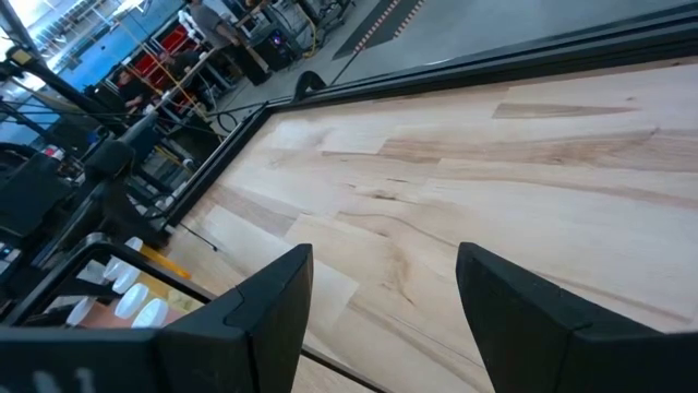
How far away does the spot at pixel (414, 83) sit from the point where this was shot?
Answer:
Maybe 0.41 m.
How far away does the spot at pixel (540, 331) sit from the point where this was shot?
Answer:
Maybe 0.06 m.
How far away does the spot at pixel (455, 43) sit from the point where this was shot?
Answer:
Maybe 2.21 m.
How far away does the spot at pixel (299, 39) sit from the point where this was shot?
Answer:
Maybe 4.24 m.
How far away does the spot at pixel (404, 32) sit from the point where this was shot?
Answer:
Maybe 2.89 m.
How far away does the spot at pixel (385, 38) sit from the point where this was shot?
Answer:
Maybe 3.03 m.
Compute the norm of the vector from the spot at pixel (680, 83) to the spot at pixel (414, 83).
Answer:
~0.24 m
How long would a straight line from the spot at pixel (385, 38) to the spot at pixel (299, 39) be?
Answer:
Roughly 1.61 m.
